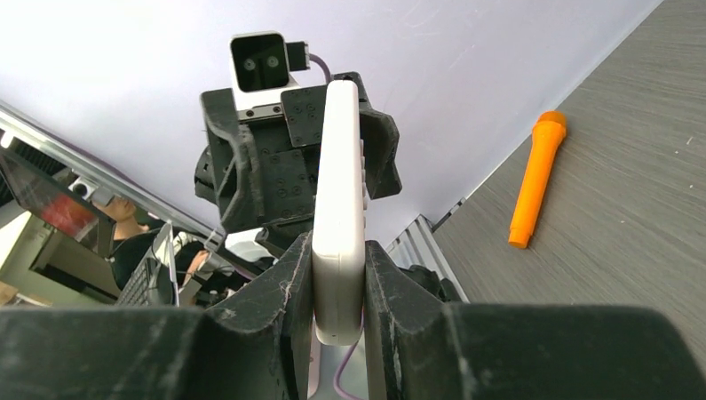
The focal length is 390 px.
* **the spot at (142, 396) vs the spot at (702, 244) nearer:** the spot at (142, 396)
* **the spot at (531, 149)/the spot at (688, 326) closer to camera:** the spot at (688, 326)
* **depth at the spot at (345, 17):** 649 mm
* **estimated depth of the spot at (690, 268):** 378 mm
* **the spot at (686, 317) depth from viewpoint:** 358 mm
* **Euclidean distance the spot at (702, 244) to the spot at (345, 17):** 570 mm
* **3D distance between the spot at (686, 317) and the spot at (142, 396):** 472 mm
